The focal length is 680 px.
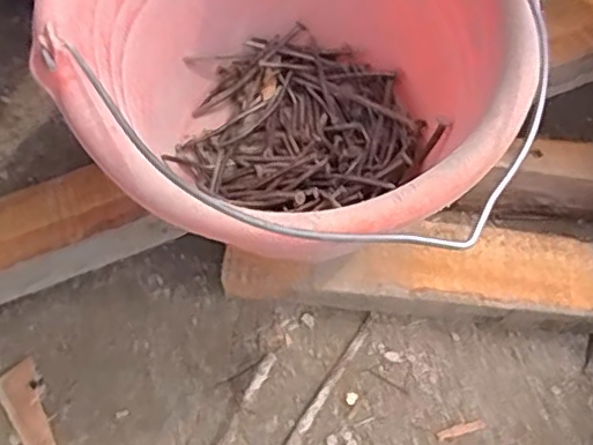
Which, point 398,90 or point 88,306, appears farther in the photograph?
point 88,306

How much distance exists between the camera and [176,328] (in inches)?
18.84

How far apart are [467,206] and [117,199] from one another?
0.258m

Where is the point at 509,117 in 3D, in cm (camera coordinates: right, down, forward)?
(8.4, -4.2, 26.7)

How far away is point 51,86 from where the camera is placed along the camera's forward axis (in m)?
0.285

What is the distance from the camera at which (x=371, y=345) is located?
1.578 ft

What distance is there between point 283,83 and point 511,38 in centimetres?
19.6

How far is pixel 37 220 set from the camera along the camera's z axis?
440 millimetres

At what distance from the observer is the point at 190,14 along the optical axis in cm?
42.8

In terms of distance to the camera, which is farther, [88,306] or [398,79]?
[88,306]

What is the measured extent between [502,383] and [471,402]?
0.027 m

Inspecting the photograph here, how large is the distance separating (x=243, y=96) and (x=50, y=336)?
212 millimetres

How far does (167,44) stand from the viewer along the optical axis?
422mm

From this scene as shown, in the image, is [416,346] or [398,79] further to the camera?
[416,346]

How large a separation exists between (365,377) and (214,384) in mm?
102

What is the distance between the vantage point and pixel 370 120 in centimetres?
42.9

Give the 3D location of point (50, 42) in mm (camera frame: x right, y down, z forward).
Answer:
(-103, -76, 279)

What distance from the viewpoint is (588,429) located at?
18.43 inches

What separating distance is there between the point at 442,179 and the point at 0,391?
34.1 cm

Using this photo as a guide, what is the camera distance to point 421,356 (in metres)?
0.479

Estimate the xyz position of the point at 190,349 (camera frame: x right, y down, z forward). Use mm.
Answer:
(-73, 86, 473)
